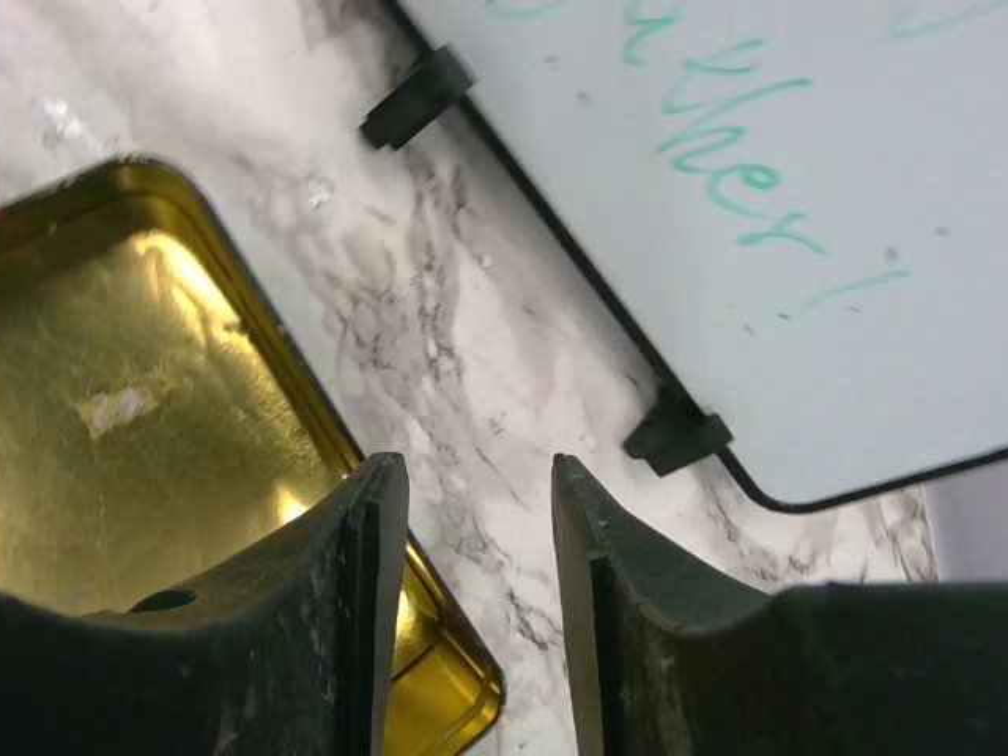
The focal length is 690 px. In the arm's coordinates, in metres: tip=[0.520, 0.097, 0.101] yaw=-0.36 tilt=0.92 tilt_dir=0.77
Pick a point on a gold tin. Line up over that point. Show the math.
Gold tin: at (87, 432)
Where the gripper would land: (364, 426)
Error right in the picture: about -0.077 m
Error up in the picture: about 0.004 m
Picture right, in the arm's axes = (cos(yaw), sin(yaw)) = (cos(-0.36), sin(-0.36)) = (0.936, -0.352)
Picture up, in the arm's axes = (-sin(yaw), cos(yaw)) = (0.352, 0.936)
Move = error right * picture right + error up * picture up = -0.077 * (0.936, -0.352) + 0.004 * (0.352, 0.936) = (-0.071, 0.031) m
Target = tip + move = (0.520, 0.097) + (-0.071, 0.031) = (0.449, 0.128) m
Length of the move = sqrt((-0.071)^2 + 0.031^2) = 0.077 m
Lined up already (within 0.02 m)? 0.077 >= 0.02, so no
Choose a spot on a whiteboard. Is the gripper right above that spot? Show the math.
Whiteboard: at (848, 180)
Where the gripper would land: (364, 426)
Error right in the picture: about 0.112 m
Error up in the picture: about 0.071 m
Picture right, in the arm's axes = (cos(yaw), sin(yaw)) = (cos(-0.36), sin(-0.36)) = (0.936, -0.352)
Picture up, in the arm's axes = (-sin(yaw), cos(yaw)) = (0.352, 0.936)
Move = error right * picture right + error up * picture up = 0.112 * (0.936, -0.352) + 0.071 * (0.352, 0.936) = (0.130, 0.027) m
Target = tip + move = (0.520, 0.097) + (0.130, 0.027) = (0.650, 0.124) m
Length of the move = sqrt(0.130^2 + 0.027^2) = 0.133 m
Lined up (within 0.02 m)? 0.133 >= 0.02, so no
